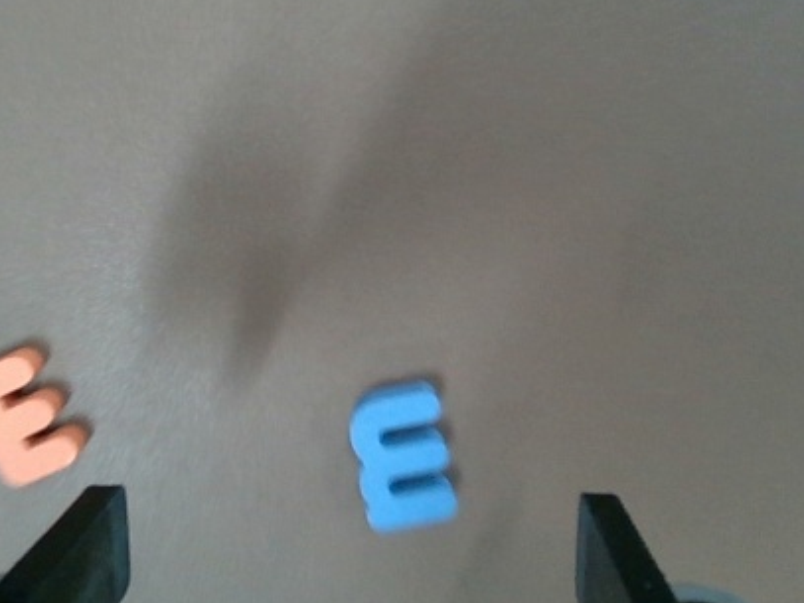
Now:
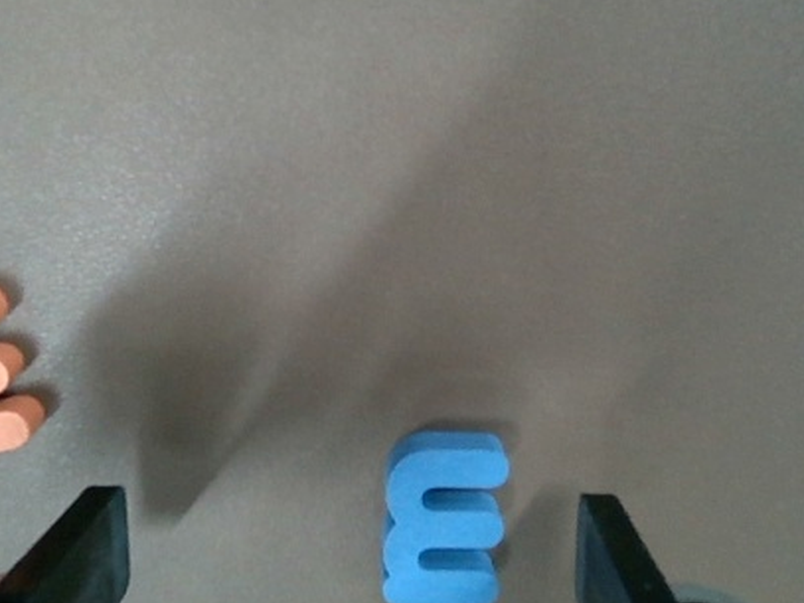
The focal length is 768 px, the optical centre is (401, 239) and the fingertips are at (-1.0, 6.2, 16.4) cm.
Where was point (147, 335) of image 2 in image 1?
[148, 361]
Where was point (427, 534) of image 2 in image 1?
[390, 468]
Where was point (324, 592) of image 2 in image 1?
[326, 532]
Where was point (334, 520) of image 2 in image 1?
[321, 474]
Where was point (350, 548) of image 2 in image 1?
[338, 494]
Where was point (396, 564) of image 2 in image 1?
[373, 497]
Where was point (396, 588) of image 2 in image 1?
[377, 516]
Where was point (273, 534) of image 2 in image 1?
[275, 497]
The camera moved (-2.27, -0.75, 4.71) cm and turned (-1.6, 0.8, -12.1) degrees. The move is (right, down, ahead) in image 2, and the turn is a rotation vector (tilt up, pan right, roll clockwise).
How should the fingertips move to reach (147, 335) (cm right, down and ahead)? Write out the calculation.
Match in image 1: (148, 361)
Lens distortion: small
With the camera's turn undone = (148, 361) rotated by (1.6, -0.8, 12.1) degrees = (119, 283)
Disparity in y = 283 − 335 = -52 px
Pixels from centre = 283 − 239 = 44 px
Depth = (focal length × move down − pixels from centre × move ahead) ÷ disparity = (768 × (-0.75) − 44 × 4.71) ÷ (-52) = (-576 − 207.24) ÷ (-52) = -783.24 ÷ (-52) = 15.1 cm
Right of the camera = (x − centre x) × depth ÷ focal length = (147 − 401) × 15.1 ÷ 768 = -5.0 cm
Down from the camera = (y − centre y) × depth ÷ focal length = (335 − 239) × 15.1 ÷ 768 = 1.9 cm
From the fingertips = (right, down, depth) − fingertips = (-5.0, 1.9, 15.1) − (-1.0, 6.2, 16.4) = (-4.0, -4.3, -1.3) cm
Would the fingertips close on that exact spot? no
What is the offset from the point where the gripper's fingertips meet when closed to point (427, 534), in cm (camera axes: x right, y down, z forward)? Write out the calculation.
Match in image 1: (390, 468)
Lens distortion: small
With the camera's turn undone = (390, 468) rotated by (1.6, -0.8, 12.1) degrees = (334, 437)
Disparity in y = 437 − 534 = -97 px
Pixels from centre = 437 − 239 = 198 px
Depth = (focal length × move down − pixels from centre × move ahead) ÷ disparity = (768 × (-0.75) − 198 × 4.71) ÷ (-97) = (-576 − 932.58) ÷ (-97) = -1508.58 ÷ (-97) = 15.6 cm
Right of the camera = (x − centre x) × depth ÷ focal length = (427 − 401) × 15.6 ÷ 768 = 0.5 cm
Down from the camera = (y − centre y) × depth ÷ focal length = (534 − 239) × 15.6 ÷ 768 = 6.0 cm
From the fingertips = (right, down, depth) − fingertips = (0.5, 6.0, 15.6) − (-1.0, 6.2, 16.4) = (1.5, -0.2, -0.8) cm
Would the fingertips close on that exact spot? yes
